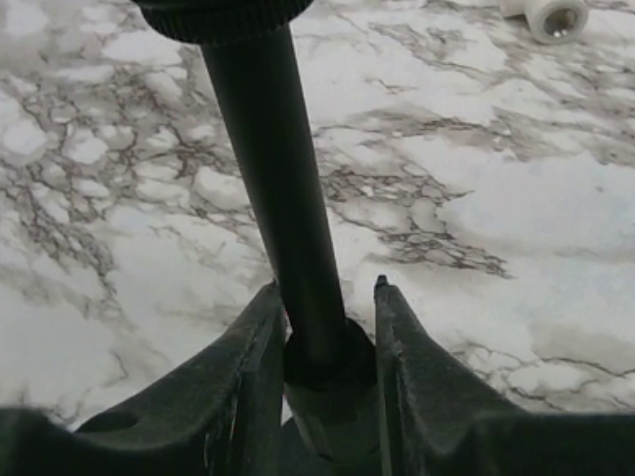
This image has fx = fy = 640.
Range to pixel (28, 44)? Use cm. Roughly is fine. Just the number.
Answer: 46
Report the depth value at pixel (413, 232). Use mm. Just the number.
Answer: 342
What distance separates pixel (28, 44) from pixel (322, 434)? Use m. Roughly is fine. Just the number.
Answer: 0.41
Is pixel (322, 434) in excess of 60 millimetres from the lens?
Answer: yes
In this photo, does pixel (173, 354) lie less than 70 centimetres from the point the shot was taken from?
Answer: yes
